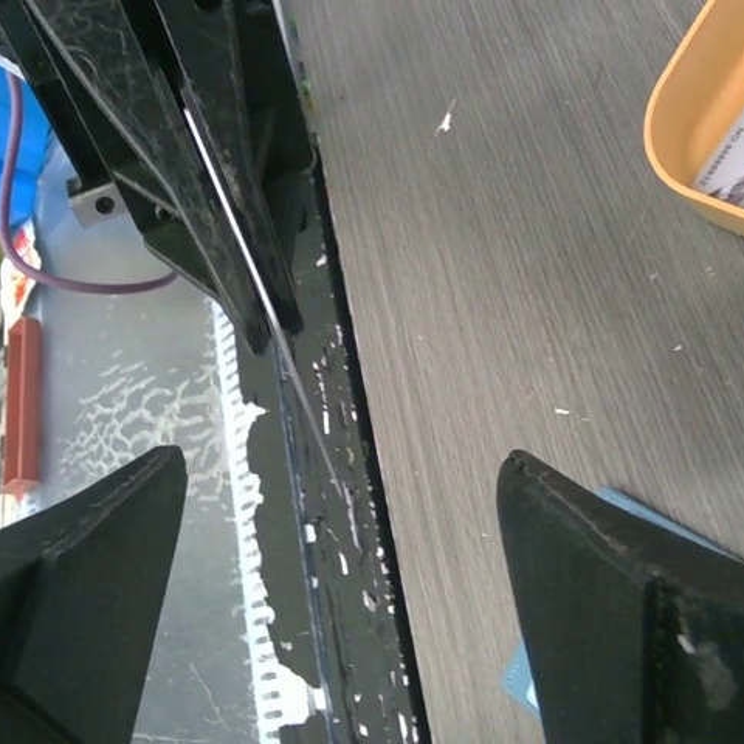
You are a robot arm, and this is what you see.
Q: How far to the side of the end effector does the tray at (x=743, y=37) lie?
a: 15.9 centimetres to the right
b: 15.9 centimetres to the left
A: a: 15.9 centimetres to the right
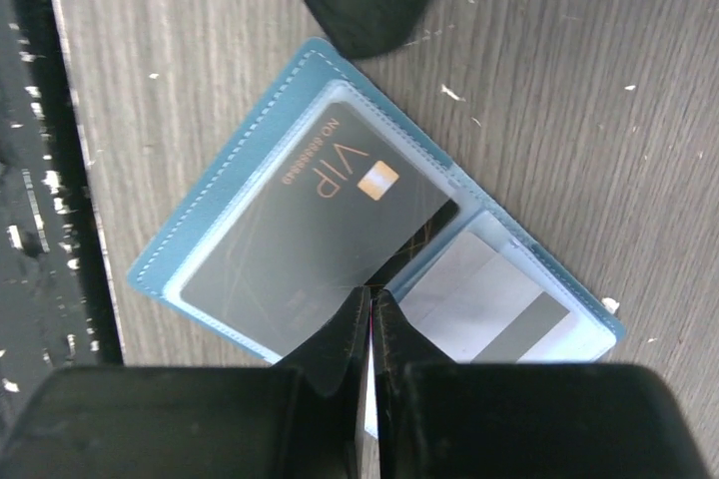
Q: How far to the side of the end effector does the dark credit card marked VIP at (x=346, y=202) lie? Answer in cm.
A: 0.7 centimetres to the left
